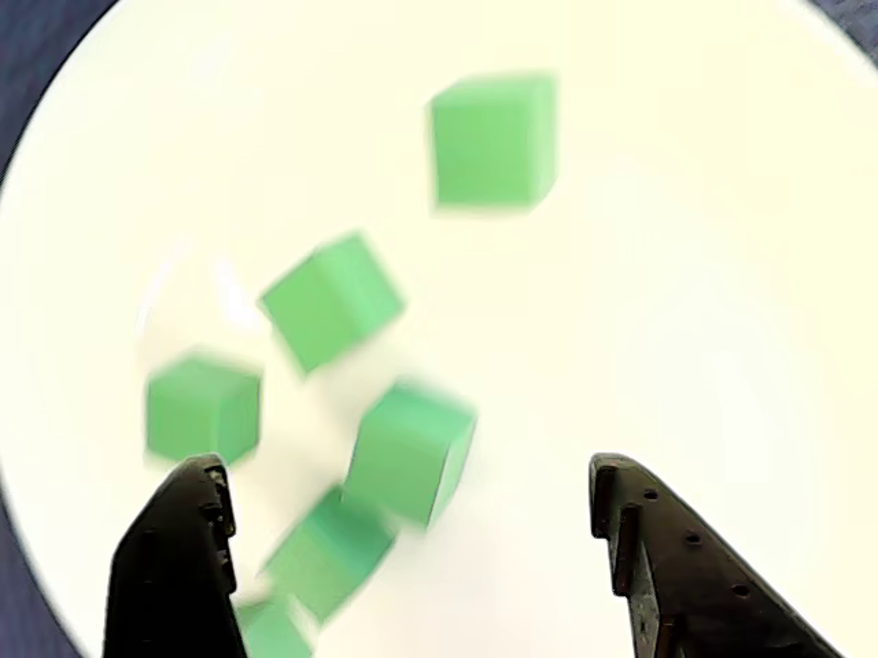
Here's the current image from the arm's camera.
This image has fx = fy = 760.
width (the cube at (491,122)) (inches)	1.1
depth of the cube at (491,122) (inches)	6.5
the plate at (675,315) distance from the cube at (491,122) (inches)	2.4
